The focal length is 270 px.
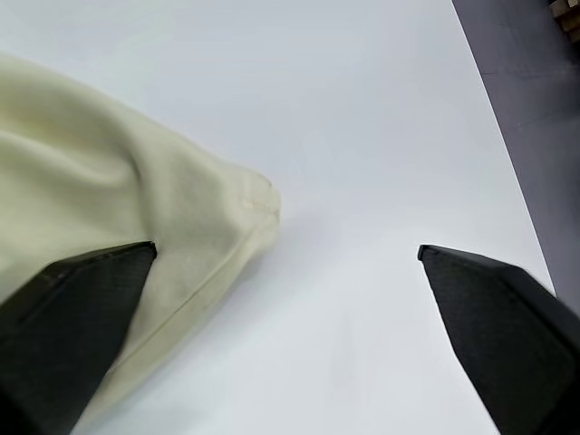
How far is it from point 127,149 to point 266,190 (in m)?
0.055

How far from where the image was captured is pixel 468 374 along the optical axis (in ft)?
0.241

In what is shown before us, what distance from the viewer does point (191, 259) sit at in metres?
0.095

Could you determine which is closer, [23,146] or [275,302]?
[23,146]

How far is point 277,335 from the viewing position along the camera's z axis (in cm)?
12.9

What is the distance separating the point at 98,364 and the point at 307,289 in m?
0.090

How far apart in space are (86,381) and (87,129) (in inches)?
3.17

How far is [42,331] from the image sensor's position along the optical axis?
54 millimetres

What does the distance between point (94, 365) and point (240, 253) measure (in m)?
0.050

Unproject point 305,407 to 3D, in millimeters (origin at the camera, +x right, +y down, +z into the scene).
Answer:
(8, 83, 130)

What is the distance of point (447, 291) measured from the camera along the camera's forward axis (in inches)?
3.29

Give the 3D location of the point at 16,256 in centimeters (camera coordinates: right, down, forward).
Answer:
(-8.1, 0.7, 8.1)

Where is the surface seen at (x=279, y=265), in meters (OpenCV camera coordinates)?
(-0.005, 0.016, 0.134)

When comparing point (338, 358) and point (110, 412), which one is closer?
point (110, 412)

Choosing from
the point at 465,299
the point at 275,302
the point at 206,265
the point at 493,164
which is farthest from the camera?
the point at 493,164

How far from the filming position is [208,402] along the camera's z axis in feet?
0.360

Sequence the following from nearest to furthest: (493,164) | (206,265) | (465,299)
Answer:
(465,299) < (206,265) < (493,164)

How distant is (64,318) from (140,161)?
0.054 m

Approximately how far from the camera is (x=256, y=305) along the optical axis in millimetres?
125

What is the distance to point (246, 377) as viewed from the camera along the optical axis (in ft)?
0.390

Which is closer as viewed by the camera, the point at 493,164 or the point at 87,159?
the point at 87,159

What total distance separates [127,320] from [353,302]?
0.365ft

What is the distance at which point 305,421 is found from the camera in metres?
0.129
